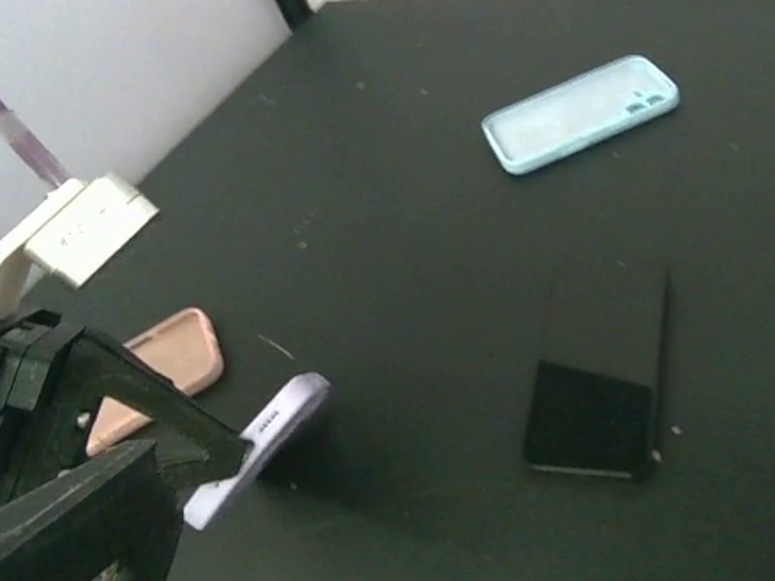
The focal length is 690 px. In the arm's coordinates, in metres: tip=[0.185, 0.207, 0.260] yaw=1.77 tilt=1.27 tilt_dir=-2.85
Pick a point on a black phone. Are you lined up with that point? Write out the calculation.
Black phone: at (590, 424)
Where the gripper would land, going straight down: below the picture
Error right in the picture ≈ -0.020 m
Error up in the picture ≈ 0.155 m
Picture right, in the arm's axes = (cos(yaw), sin(yaw)) = (cos(1.77), sin(1.77)) = (-0.198, 0.980)
Picture up, in the arm's axes = (-sin(yaw), cos(yaw)) = (-0.980, -0.198)
Move = error right × picture right + error up × picture up = -0.020 × (-0.198, 0.980) + 0.155 × (-0.980, -0.198) = (-0.148, -0.050) m
Goal = tip + move = (0.185, 0.207) + (-0.148, -0.050) = (0.037, 0.157) m
Length of the move = √((-0.148)² + (-0.050)²) = 0.156 m
Lined up (within 0.02 m)? 0.156 ≥ 0.02, so no
